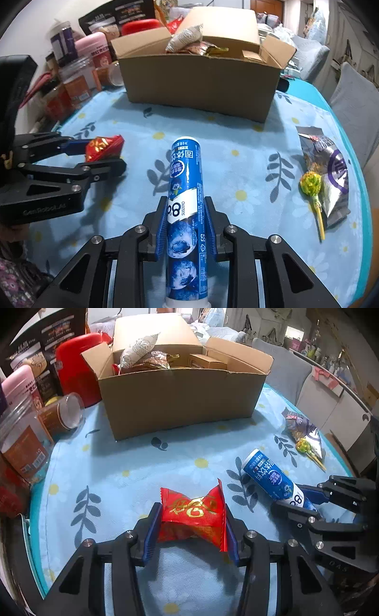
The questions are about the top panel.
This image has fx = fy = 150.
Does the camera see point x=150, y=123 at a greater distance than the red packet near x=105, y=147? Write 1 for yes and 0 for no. 1
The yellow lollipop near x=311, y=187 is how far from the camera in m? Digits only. 0.113
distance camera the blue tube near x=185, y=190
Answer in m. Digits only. 0.102
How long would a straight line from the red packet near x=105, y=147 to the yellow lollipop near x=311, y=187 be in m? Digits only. 0.211
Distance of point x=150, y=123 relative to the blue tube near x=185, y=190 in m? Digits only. 0.132
